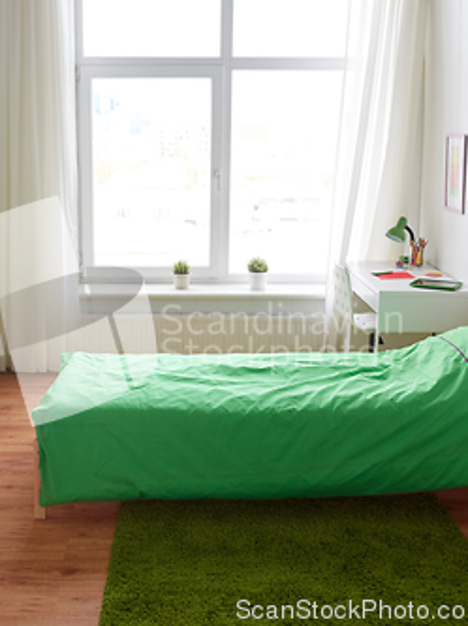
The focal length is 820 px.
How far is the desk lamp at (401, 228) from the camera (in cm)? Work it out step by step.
Endpoints: (385, 233), (414, 233)
Real size ≈ 15.8 cm
Apparent size = 414 - 385 = 29 px
Depth = focal length · real size / apparent size = 820 · 15.8 / 29 = 446.8 cm
